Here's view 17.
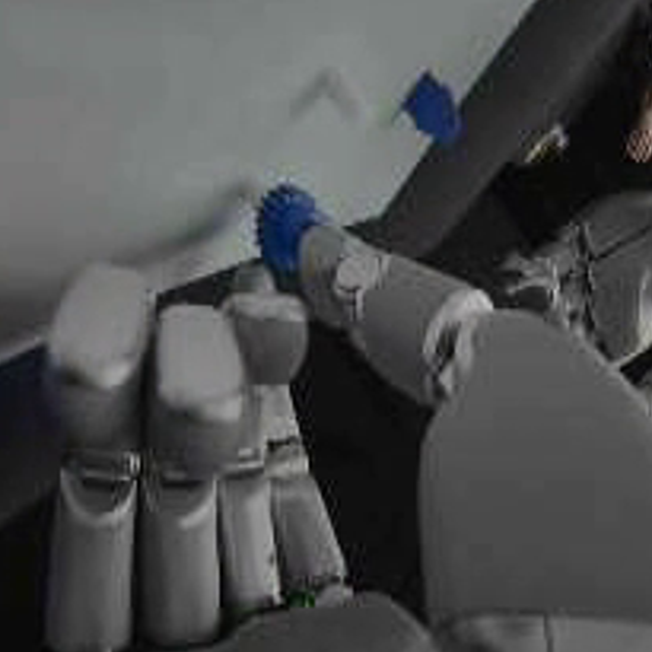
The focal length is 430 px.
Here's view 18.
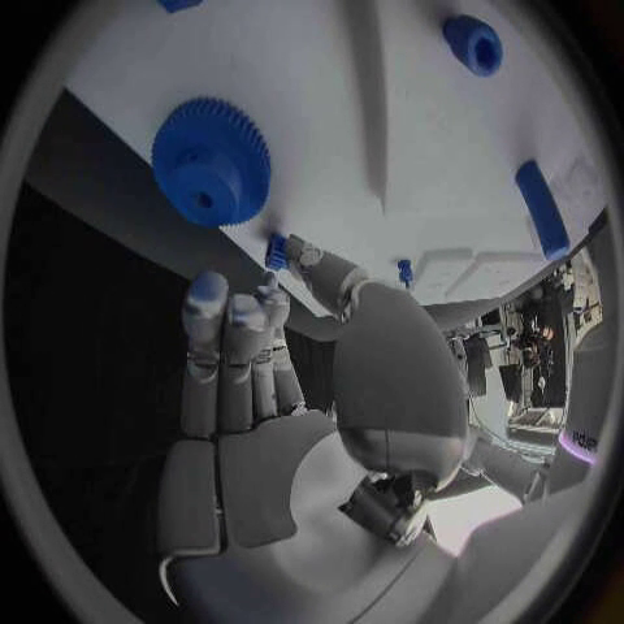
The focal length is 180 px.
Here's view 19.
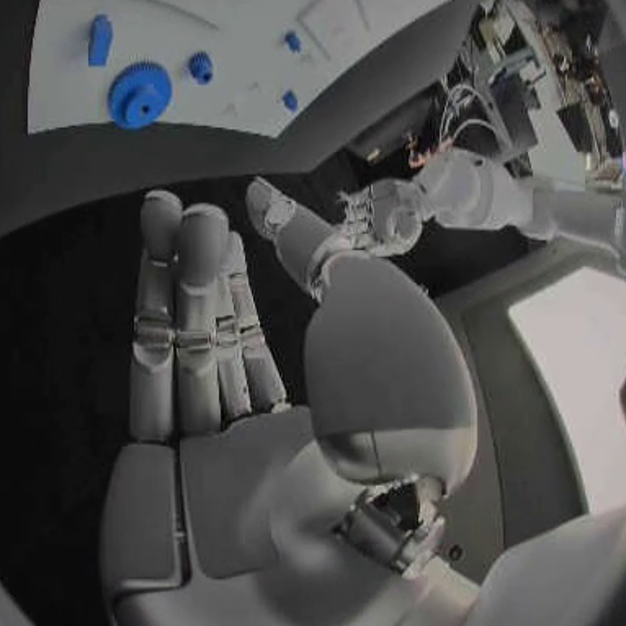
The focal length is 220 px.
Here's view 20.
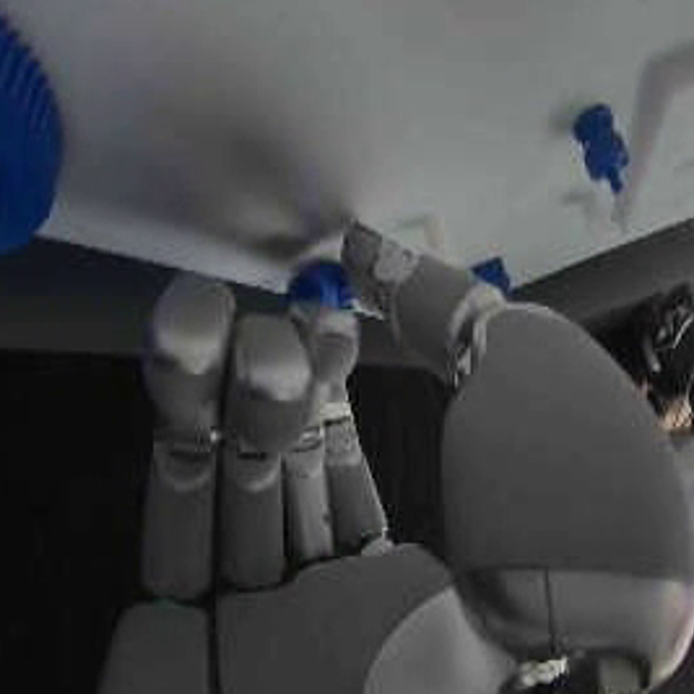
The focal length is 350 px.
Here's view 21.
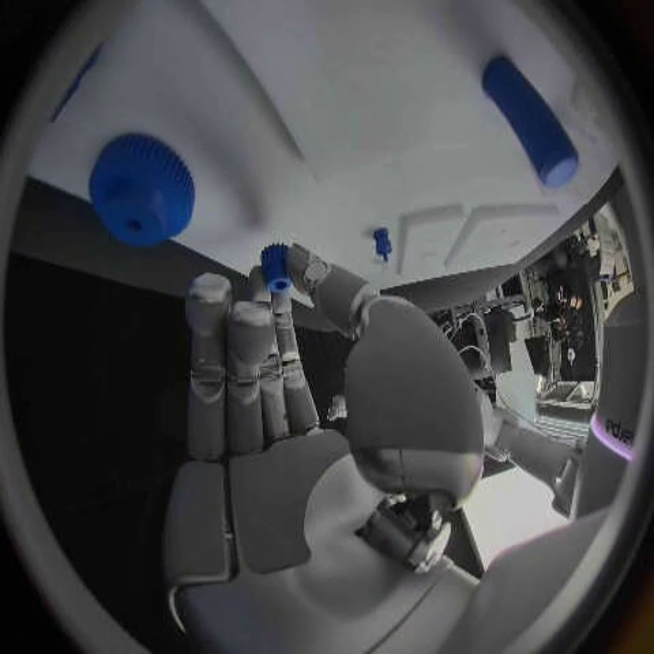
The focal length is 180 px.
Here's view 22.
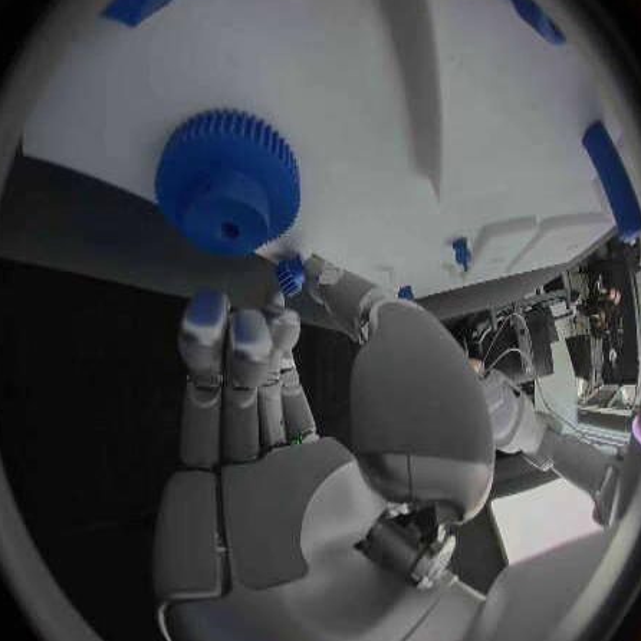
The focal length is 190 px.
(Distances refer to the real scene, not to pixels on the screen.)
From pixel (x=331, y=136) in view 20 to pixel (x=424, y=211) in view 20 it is 52 mm.
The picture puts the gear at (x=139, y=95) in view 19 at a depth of 104 mm.
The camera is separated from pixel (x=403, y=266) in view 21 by 196 mm.
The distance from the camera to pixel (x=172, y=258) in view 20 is 118 mm.
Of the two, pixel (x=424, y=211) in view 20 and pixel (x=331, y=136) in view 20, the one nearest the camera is pixel (x=331, y=136) in view 20.
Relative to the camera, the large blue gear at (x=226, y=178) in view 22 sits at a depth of 54 mm.
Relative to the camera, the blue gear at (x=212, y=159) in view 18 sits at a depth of 55 mm.
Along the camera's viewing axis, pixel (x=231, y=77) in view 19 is 174 mm out.
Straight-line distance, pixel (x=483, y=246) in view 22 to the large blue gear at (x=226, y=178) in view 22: 179 mm.
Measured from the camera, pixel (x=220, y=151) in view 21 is 62 mm away.
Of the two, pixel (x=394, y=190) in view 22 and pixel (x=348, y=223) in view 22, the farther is pixel (x=348, y=223) in view 22.
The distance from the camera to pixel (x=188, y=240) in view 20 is 109 mm.
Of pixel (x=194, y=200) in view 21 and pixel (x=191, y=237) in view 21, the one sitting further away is pixel (x=191, y=237) in view 21.
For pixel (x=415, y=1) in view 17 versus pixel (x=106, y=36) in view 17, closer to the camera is pixel (x=106, y=36) in view 17.
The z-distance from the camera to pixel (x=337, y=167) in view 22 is 74 mm.
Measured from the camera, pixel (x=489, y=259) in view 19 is 1984 mm away.
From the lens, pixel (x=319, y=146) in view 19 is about 562 mm away.
